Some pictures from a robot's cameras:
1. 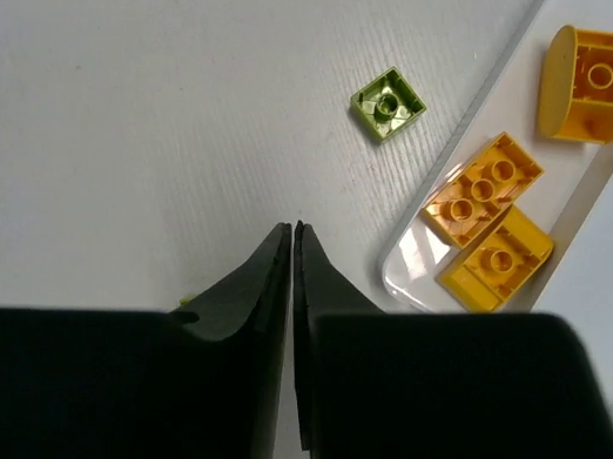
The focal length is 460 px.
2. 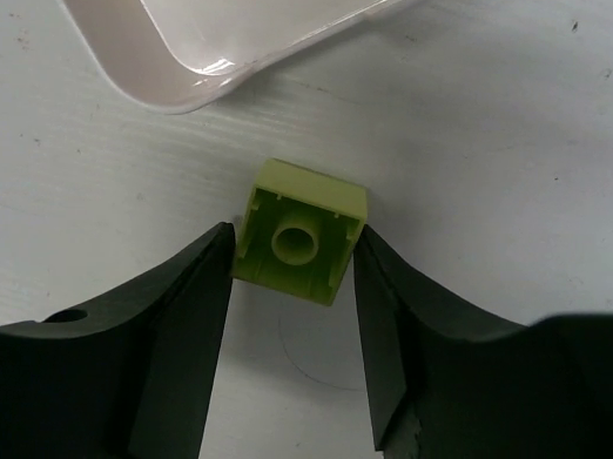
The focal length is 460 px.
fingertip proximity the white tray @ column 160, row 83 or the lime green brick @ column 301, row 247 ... The lime green brick
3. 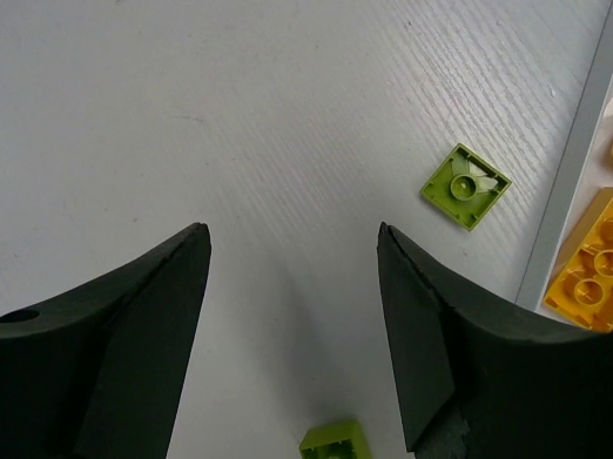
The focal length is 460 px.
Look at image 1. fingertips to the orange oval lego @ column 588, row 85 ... 18.9 cm
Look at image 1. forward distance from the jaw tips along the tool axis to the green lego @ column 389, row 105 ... 12.9 cm
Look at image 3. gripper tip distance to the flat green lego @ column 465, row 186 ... 11.8 cm
